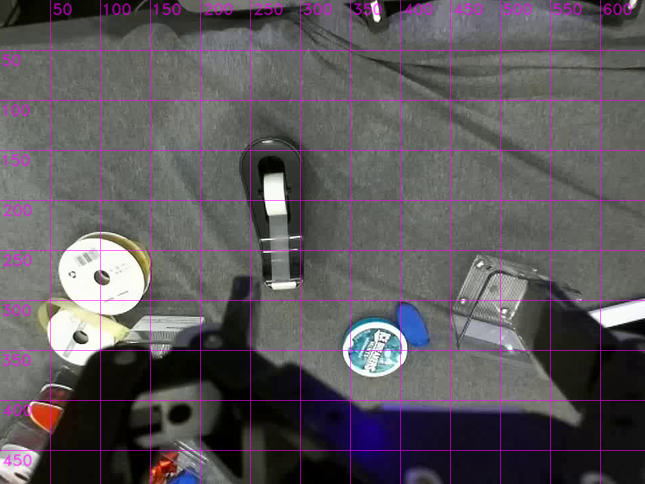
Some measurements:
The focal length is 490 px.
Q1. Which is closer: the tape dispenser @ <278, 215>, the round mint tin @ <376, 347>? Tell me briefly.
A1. Closer: the tape dispenser

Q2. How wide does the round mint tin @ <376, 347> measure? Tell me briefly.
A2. About 80mm.

